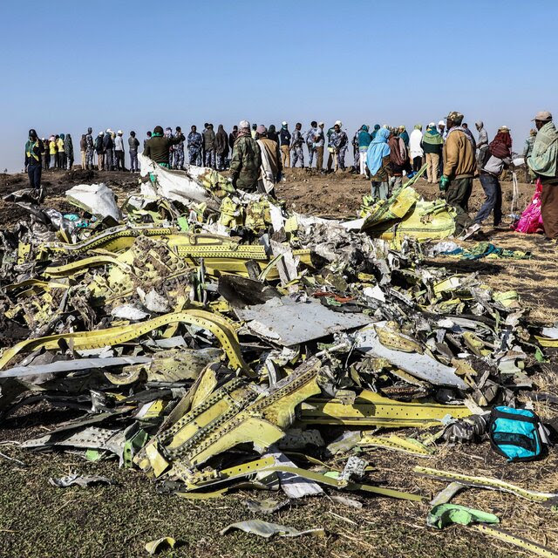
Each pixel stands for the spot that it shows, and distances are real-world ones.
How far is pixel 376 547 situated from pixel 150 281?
3437 millimetres

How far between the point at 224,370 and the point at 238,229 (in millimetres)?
3329

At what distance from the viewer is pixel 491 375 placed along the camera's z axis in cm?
432

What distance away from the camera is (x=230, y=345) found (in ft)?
13.3

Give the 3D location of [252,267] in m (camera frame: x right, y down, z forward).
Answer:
(-0.25, -0.11, 5.83)

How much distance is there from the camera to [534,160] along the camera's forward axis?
32.9 ft

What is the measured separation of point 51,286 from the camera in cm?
578

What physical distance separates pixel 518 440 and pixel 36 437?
2844mm

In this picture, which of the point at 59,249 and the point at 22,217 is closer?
the point at 59,249

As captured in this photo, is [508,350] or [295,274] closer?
[508,350]

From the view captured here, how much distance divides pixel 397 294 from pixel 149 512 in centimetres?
317

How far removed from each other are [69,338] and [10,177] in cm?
1856

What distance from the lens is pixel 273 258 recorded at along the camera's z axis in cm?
604

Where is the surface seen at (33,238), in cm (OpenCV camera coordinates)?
(-292, -48, 723)

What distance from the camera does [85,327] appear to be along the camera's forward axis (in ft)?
16.6

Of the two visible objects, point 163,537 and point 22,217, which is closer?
point 163,537

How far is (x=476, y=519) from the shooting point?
2.91 meters

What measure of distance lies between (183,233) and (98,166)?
22514 mm

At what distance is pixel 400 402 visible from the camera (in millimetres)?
3949

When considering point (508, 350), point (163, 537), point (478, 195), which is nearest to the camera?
point (163, 537)

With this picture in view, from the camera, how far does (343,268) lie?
610 centimetres

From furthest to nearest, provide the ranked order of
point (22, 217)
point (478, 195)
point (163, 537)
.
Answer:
point (478, 195) → point (22, 217) → point (163, 537)

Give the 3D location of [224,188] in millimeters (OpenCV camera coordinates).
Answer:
(-793, -1314, 8852)
